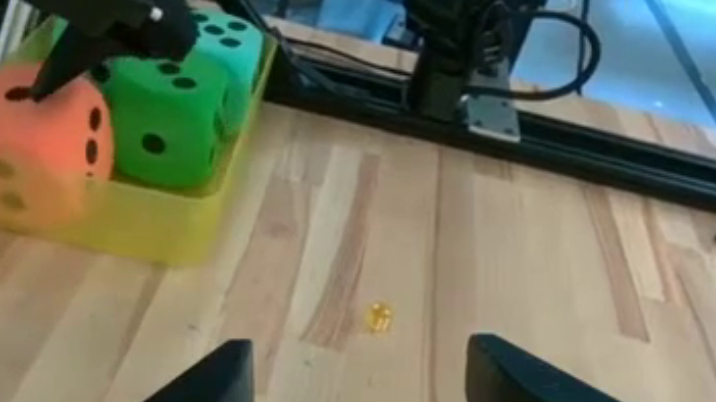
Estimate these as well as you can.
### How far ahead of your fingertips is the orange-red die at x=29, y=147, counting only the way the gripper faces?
301 mm

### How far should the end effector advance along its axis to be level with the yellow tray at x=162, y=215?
306 mm

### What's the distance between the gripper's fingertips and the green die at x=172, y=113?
379 mm

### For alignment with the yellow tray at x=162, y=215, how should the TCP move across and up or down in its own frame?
Left 104 mm / down 62 mm

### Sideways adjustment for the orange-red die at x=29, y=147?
Left 180 mm

